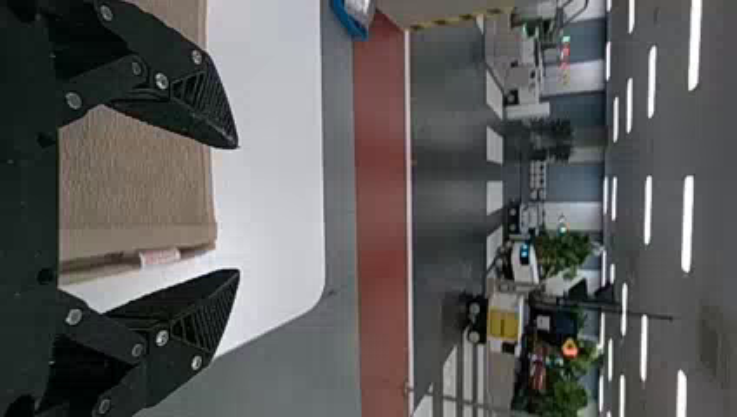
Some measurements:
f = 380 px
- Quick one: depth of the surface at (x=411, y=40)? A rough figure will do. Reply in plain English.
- From the lens, the surface at (x=411, y=40) is about 326 centimetres away.
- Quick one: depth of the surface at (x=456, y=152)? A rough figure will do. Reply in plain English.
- From the lens, the surface at (x=456, y=152) is about 463 centimetres away.
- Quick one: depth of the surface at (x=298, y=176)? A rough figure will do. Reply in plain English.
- From the lens, the surface at (x=298, y=176) is about 45 centimetres away.
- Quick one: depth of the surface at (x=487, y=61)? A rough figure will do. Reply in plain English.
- From the lens, the surface at (x=487, y=61) is about 637 centimetres away.
